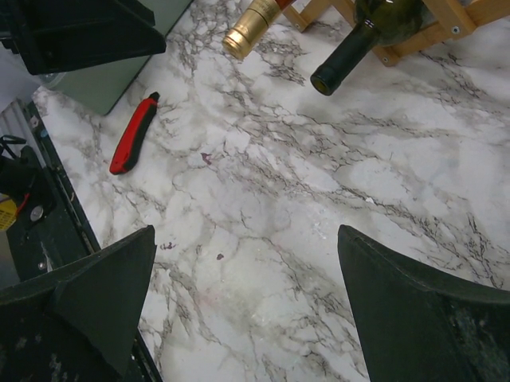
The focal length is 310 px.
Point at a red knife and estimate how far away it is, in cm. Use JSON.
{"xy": [124, 159], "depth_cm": 48.6}
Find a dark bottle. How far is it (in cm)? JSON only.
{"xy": [385, 21], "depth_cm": 30.7}
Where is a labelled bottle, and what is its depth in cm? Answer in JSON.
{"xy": [263, 12], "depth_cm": 30.5}
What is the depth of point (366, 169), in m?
0.355
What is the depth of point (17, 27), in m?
0.174
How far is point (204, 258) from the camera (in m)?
0.392
